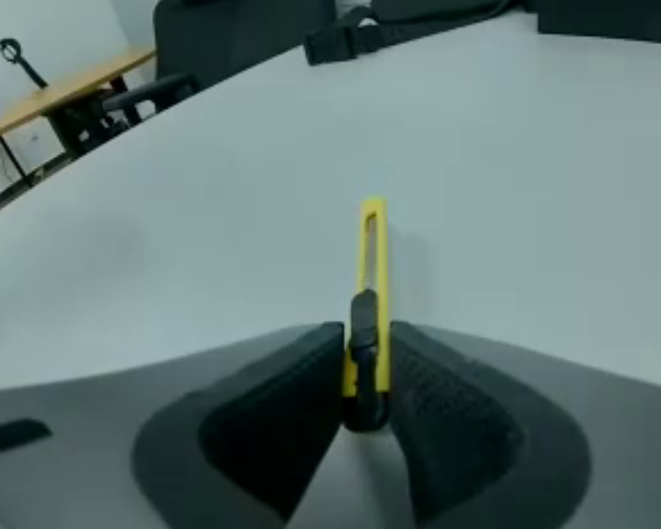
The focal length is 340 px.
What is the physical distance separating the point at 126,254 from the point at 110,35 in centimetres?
313.4

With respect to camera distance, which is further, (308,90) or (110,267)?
(308,90)

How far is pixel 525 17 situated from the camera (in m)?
0.379

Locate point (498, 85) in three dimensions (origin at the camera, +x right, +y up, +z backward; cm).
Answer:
(14.9, 15.2, -25.2)

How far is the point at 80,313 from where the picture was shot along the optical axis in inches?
7.62

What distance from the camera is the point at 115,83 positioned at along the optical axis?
4.158 feet

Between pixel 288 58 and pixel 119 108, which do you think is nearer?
pixel 288 58

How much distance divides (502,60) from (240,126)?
11.22 inches

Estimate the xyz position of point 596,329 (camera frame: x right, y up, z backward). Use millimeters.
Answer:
(97, -30, -112)

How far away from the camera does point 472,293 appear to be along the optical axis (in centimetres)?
14.0

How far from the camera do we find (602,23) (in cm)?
25.6

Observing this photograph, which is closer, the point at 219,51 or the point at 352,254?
the point at 352,254

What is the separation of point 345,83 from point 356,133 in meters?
0.125

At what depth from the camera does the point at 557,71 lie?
24.1 cm

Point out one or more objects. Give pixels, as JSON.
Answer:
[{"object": "knife", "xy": [372, 263]}]

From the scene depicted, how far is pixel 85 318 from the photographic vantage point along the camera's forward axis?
19.0 centimetres

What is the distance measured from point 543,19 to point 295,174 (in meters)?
0.369

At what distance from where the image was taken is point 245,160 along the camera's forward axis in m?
0.268
